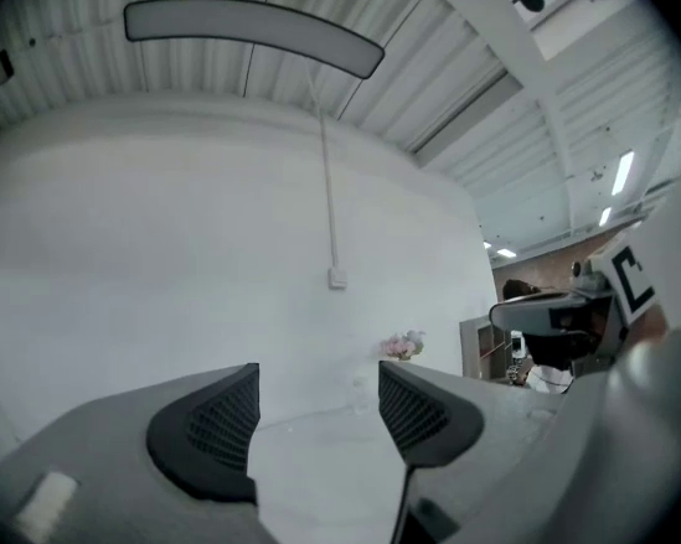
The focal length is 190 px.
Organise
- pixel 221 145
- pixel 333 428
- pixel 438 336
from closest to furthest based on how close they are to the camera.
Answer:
pixel 333 428, pixel 221 145, pixel 438 336

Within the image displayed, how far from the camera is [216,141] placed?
0.745 meters

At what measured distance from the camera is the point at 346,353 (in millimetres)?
797

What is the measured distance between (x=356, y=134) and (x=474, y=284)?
1.655m

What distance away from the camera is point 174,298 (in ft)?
1.751

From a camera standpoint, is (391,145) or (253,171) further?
(391,145)

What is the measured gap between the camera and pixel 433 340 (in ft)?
3.578

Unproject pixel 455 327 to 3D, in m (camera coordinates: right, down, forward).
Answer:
(0.854, 0.408, 1.247)

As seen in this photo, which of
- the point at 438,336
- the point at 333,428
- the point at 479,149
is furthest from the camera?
the point at 479,149

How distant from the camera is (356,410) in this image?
0.677 m

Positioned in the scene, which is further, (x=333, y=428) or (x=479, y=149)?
(x=479, y=149)

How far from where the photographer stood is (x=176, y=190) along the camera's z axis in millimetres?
611

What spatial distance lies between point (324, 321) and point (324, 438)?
0.445m

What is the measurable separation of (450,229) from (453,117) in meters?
0.983

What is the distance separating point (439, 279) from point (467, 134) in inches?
48.30

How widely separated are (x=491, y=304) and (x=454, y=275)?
824 mm

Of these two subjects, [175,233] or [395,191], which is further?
[395,191]

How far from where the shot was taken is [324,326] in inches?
30.80

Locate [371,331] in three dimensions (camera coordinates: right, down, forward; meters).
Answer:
(0.153, 0.290, 0.886)

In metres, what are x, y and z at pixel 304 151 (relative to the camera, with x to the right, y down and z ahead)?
(-0.205, -0.716, 0.986)

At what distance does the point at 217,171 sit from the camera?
720mm

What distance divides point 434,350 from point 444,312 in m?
0.278

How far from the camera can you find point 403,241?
3.846 feet
